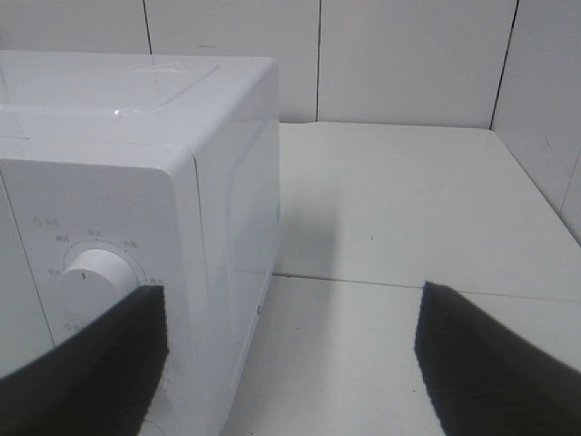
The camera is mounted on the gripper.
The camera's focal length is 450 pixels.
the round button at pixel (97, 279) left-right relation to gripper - Left.
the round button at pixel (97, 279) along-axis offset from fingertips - 0.107 m.
